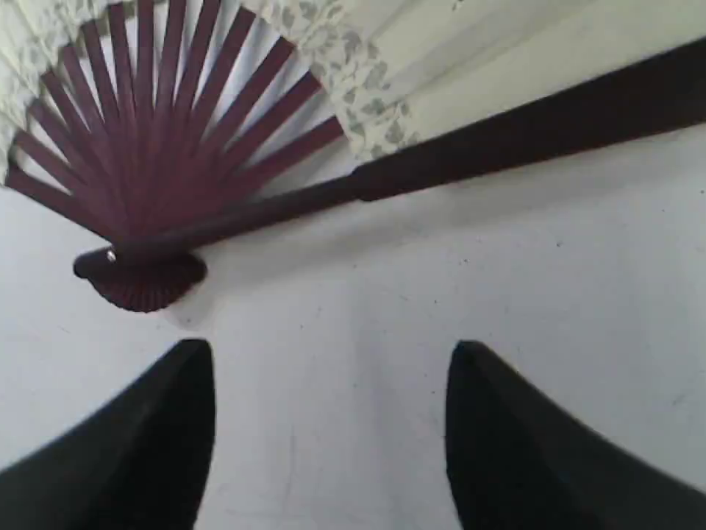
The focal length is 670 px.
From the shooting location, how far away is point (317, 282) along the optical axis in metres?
0.253

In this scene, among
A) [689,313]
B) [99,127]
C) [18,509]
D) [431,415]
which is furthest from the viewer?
[99,127]

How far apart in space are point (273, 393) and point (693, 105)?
17.6 cm

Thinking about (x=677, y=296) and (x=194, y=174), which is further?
(x=194, y=174)

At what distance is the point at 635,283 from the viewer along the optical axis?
20.2 cm

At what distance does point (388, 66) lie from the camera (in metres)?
0.227

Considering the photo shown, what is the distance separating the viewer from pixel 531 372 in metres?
0.220

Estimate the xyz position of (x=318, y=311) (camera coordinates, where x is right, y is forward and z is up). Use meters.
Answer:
(-0.013, 0.254, -0.017)

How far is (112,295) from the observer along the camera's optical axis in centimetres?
26.0

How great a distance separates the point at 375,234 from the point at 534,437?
0.520 ft

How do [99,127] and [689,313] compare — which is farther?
[99,127]

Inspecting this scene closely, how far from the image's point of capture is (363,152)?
0.772 ft

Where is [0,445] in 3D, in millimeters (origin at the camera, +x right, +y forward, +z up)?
(-182, 349, -93)

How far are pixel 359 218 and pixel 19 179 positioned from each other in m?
0.181

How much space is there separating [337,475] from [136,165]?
14.3 cm

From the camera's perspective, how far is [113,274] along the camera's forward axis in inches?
10.23

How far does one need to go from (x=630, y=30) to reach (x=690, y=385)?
10.3 cm

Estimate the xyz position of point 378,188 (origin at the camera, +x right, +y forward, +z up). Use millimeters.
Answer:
(8, 216, 25)

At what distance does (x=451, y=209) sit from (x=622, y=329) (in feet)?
0.207

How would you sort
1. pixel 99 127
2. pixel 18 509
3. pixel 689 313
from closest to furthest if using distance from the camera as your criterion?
pixel 18 509
pixel 689 313
pixel 99 127

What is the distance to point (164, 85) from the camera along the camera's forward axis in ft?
0.839

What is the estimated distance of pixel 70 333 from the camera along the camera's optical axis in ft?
1.040
